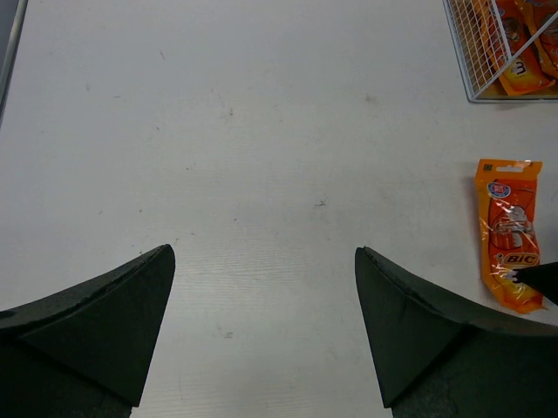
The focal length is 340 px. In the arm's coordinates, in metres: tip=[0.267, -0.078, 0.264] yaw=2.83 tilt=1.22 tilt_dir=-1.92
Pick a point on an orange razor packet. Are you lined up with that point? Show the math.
Orange razor packet: at (506, 183)
Spot straight below the gripper: (257, 300)
Error right in the image: about 0.291 m
Error up in the image: about 0.134 m
Image right, in the arm's axes = (cos(yaw), sin(yaw)) = (cos(2.83), sin(2.83)) = (-0.952, 0.307)
Image up, in the arm's axes = (-sin(yaw), cos(yaw)) = (-0.307, -0.952)
Move = error right * image right + error up * image up = 0.291 * (-0.952, 0.307) + 0.134 * (-0.307, -0.952) = (-0.318, -0.038) m
Target = tip + move = (0.267, -0.078) + (-0.318, -0.038) = (-0.051, -0.116) m
Length of the move = sqrt((-0.318)^2 + (-0.038)^2) = 0.320 m
Lined up (within 0.02 m)? 0.320 >= 0.02, so no
